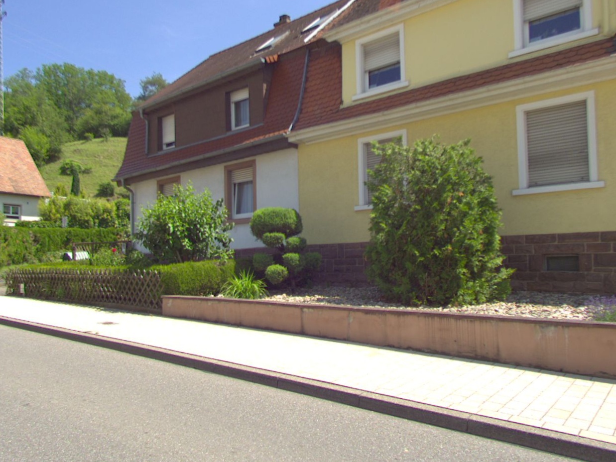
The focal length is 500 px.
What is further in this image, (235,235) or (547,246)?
(235,235)

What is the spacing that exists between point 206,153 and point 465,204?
9.05m

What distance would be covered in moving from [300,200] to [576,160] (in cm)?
633

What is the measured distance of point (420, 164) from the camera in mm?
8724

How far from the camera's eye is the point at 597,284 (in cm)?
900

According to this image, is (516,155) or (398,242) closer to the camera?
(398,242)

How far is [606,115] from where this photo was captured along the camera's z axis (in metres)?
9.06

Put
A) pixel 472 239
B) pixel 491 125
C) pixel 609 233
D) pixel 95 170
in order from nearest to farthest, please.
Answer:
pixel 472 239, pixel 609 233, pixel 491 125, pixel 95 170

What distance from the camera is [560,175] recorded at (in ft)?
31.6

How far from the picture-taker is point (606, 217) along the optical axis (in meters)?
9.01

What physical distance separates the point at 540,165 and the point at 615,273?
2291mm

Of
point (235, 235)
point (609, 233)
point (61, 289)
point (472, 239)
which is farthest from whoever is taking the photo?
point (235, 235)

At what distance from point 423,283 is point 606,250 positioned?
11.1 ft

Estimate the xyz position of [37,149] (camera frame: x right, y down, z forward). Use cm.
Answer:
(-3485, -1019, 6168)

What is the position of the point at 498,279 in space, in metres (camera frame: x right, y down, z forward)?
(3.12, 0.77, 8.41)

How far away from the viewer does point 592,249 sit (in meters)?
9.08

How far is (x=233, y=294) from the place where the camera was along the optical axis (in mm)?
9818

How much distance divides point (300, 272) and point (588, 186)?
5704 millimetres

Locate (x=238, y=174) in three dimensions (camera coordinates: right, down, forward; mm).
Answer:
(-2133, -1646, 14980)

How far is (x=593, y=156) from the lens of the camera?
9.15 m

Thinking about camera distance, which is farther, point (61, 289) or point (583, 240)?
point (61, 289)

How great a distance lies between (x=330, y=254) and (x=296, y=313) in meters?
4.95

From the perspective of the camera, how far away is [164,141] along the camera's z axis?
57.0 feet
